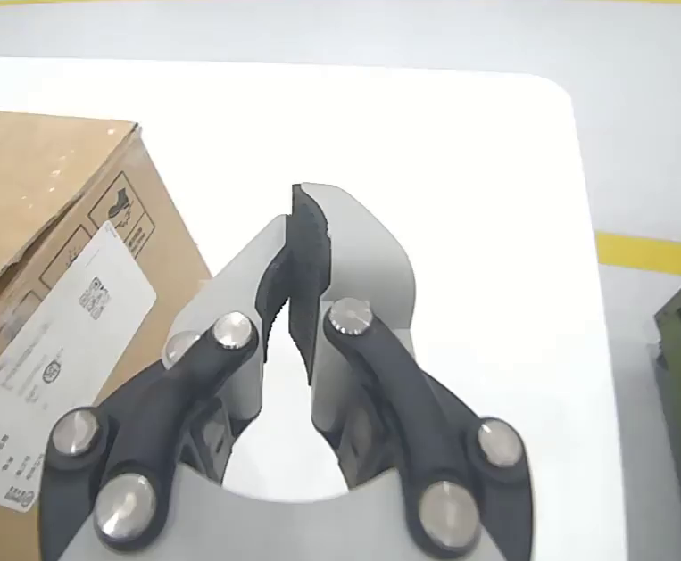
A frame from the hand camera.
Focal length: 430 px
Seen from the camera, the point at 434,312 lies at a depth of 12.9 inches.
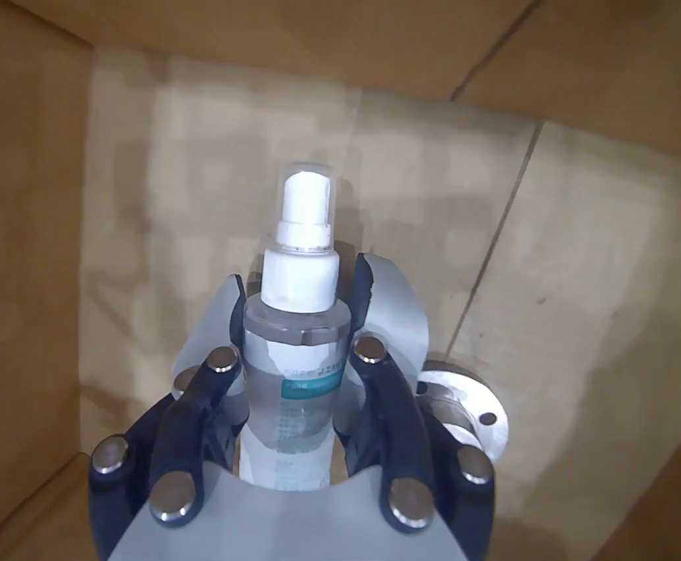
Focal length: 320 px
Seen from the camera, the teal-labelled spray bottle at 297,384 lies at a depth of 3.8 inches.
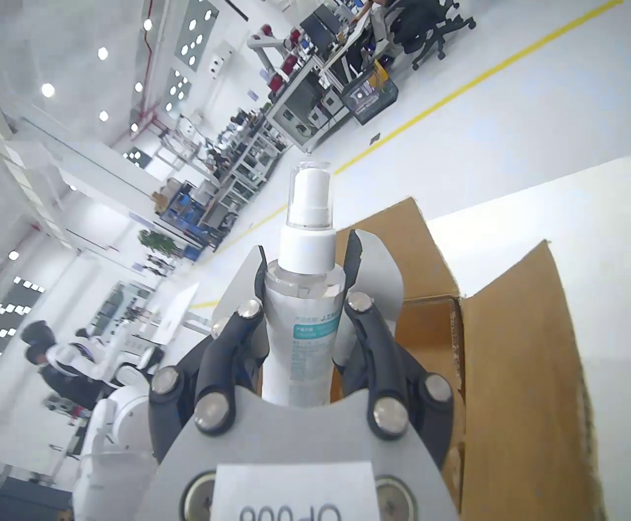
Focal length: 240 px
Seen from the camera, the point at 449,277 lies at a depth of 9.8 inches.
